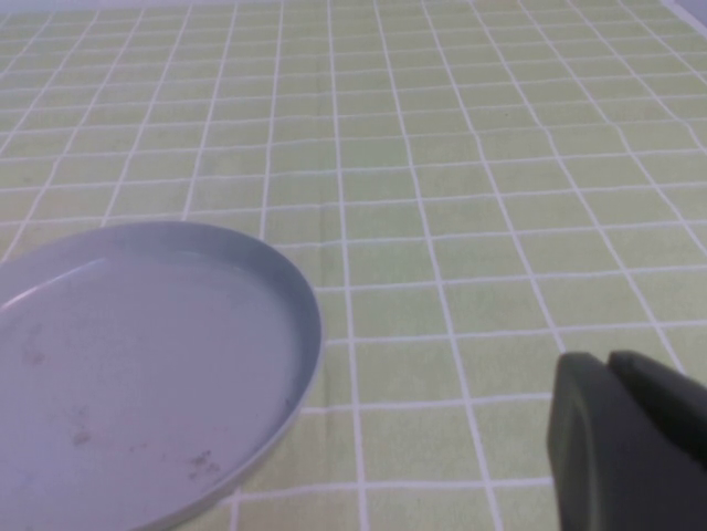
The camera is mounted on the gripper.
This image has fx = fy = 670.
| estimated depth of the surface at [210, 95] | 55.0 cm |
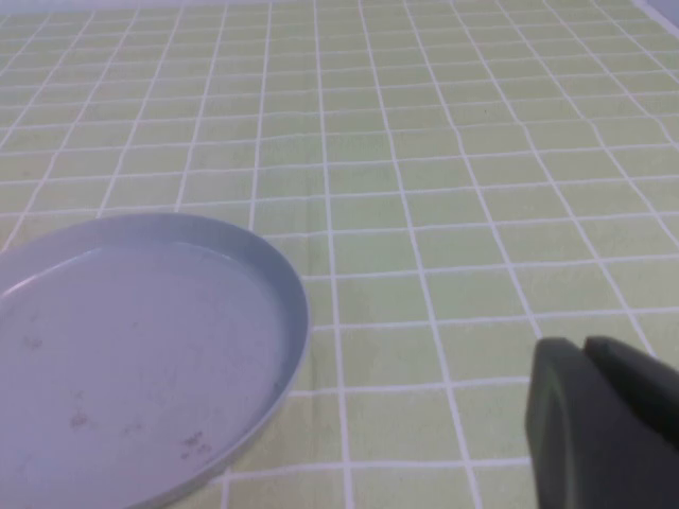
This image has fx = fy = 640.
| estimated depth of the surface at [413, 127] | 49.7 cm |
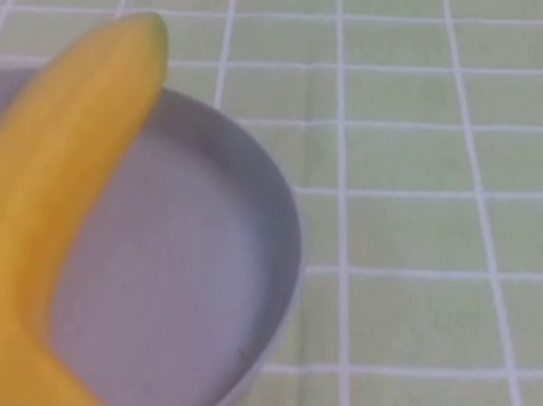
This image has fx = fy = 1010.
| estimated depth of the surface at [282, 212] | 33.2 cm |
